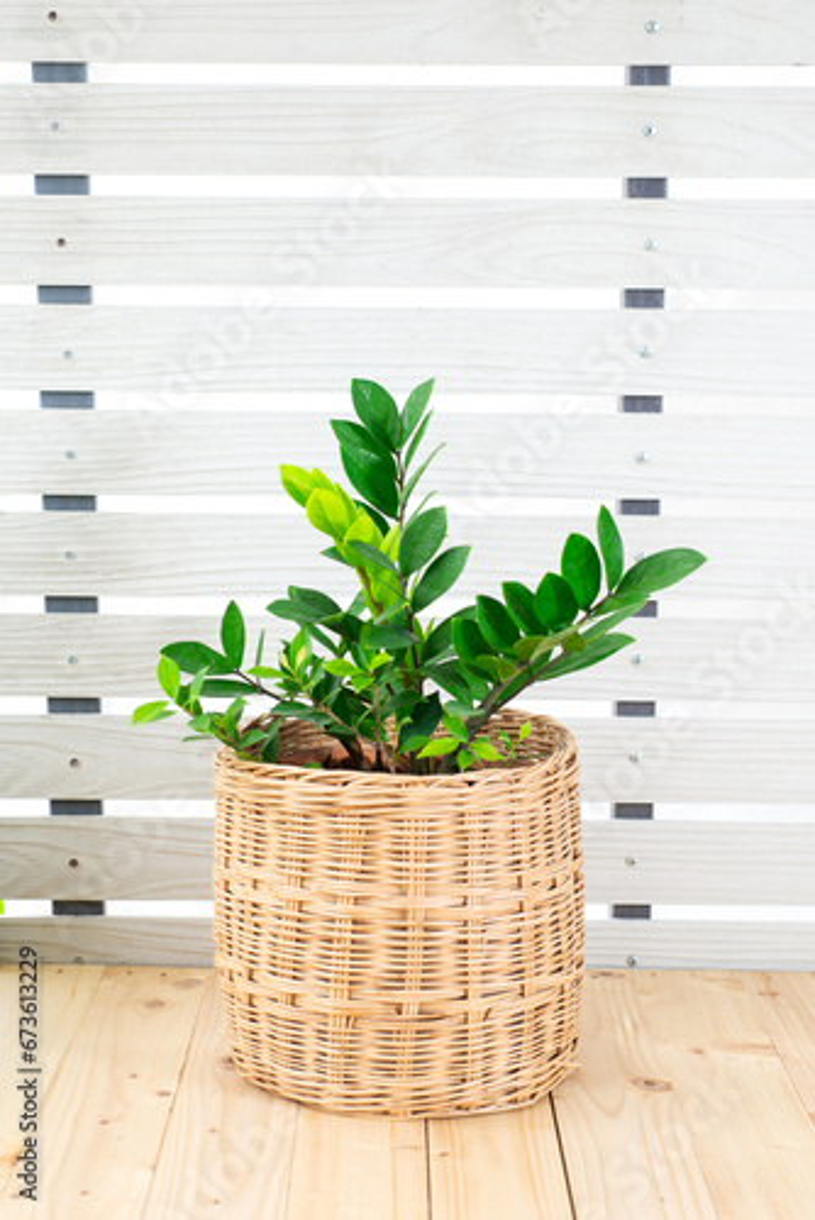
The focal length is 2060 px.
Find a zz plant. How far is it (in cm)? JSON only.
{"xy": [389, 625], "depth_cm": 137.6}
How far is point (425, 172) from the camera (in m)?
1.604
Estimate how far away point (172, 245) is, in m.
1.619
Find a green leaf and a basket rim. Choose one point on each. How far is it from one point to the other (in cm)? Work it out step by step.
Green leaf: at (586, 655), depth ≈ 138.3 cm
Basket rim: at (408, 779), depth ≈ 136.8 cm
Gap in the image plane ≈ 14.5 cm
Depth gap = 138.3 − 136.8 = 1.5 cm
Distance = √(gap in the image plane² + depth gap²) = √(14.5² + 1.5²) = 14.6 cm
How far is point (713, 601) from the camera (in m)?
1.649
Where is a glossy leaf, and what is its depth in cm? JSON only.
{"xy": [611, 547], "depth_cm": 136.5}
